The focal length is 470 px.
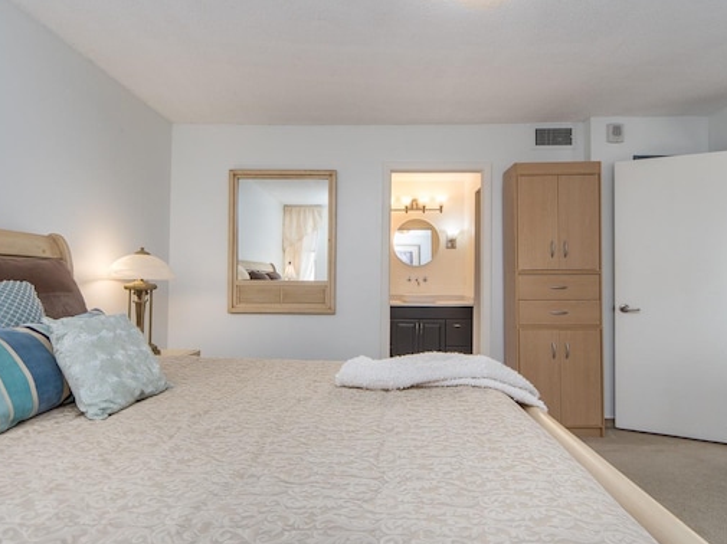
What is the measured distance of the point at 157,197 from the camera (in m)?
3.72

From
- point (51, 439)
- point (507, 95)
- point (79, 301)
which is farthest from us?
point (507, 95)

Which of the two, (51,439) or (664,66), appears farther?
(664,66)

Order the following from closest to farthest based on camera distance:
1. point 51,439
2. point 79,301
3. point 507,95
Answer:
1. point 51,439
2. point 79,301
3. point 507,95

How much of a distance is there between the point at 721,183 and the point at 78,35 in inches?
168

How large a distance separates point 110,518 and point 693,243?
404 centimetres

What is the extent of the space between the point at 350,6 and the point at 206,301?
265 cm

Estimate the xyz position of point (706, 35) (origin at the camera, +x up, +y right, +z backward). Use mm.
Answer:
(1247, 1793, -2627)

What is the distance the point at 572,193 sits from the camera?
364cm

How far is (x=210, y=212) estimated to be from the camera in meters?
3.99

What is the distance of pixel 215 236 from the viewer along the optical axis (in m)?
4.00

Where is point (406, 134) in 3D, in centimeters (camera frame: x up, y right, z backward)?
(117, 36, -403)

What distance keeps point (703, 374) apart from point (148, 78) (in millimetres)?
4362

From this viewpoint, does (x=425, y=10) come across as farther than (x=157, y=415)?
Yes

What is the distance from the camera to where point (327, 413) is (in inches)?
54.5

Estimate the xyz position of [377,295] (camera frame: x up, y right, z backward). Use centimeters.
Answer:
(-20, 11, -400)

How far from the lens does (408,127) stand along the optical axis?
4027 mm

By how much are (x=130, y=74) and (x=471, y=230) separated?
3744 mm

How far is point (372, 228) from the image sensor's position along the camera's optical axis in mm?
4010

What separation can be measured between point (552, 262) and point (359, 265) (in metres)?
1.49

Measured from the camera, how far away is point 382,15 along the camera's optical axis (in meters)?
2.33

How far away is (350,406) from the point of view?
4.88 ft

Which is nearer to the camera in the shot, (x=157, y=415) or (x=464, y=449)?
(x=464, y=449)
